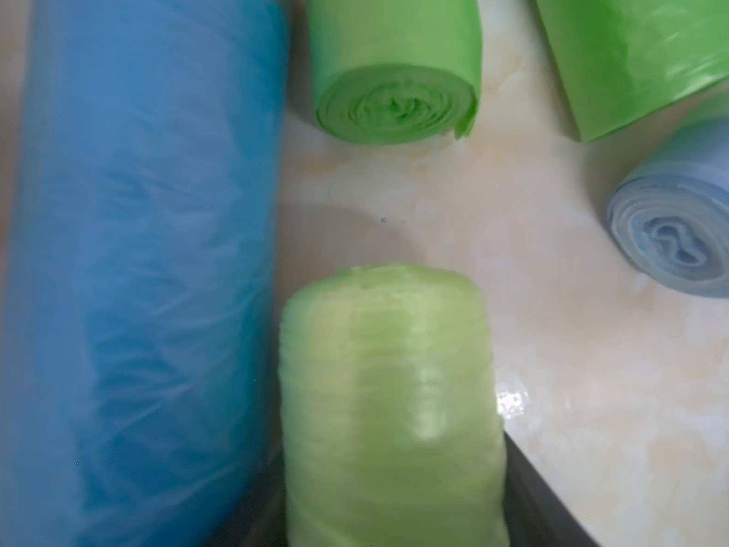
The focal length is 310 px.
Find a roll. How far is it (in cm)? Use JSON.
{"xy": [389, 400], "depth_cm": 5.5}
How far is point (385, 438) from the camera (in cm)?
5.5
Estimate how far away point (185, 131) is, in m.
0.06
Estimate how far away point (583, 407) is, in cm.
10.9
